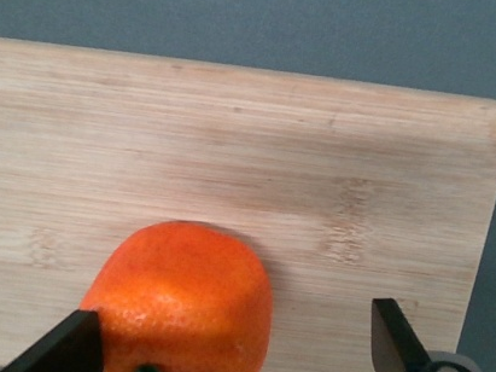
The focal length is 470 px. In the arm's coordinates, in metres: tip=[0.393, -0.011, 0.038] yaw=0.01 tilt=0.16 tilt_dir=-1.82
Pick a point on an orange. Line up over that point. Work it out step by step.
Orange: pixel (181, 296)
Where the gripper would land: (237, 330)
Offset right in the image ≈ -0.017 m
Offset up in the image ≈ 0.019 m
Image right, in the arm's axes = (cos(yaw), sin(yaw)) = (cos(0.01), sin(0.01)) = (1.000, 0.010)
Image up, in the arm's axes = (-sin(yaw), cos(yaw)) = (-0.010, 1.000)
Move = offset right × image right + offset up × image up = -0.017 × (1.000, 0.010) + 0.019 × (-0.010, 1.000) = (-0.017, 0.019) m
New position = tip + move = (0.393, -0.011) + (-0.017, 0.019) = (0.376, 0.008) m
Length of the move = √((-0.017)² + 0.019²) = 0.025 m
Already lined up (within 0.02 m)? 0.025 ≥ 0.02, so no
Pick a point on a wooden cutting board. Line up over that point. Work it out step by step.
Wooden cutting board: pixel (25, 153)
Where the gripper would land: (237, 330)
Offset right in the image ≈ -0.085 m
Offset up in the image ≈ 0.057 m
Image right, in the arm's axes = (cos(yaw), sin(yaw)) = (cos(0.01), sin(0.01)) = (1.000, 0.010)
Image up, in the arm's axes = (-sin(yaw), cos(yaw)) = (-0.010, 1.000)
Move = offset right × image right + offset up × image up = -0.085 × (1.000, 0.010) + 0.057 × (-0.010, 1.000) = (-0.086, 0.056) m
New position = tip + move = (0.393, -0.011) + (-0.086, 0.056) = (0.307, 0.045) m
Length of the move = √((-0.086)² + 0.056²) = 0.103 m
Already lined up (within 0.02 m)? 0.103 ≥ 0.02, so no
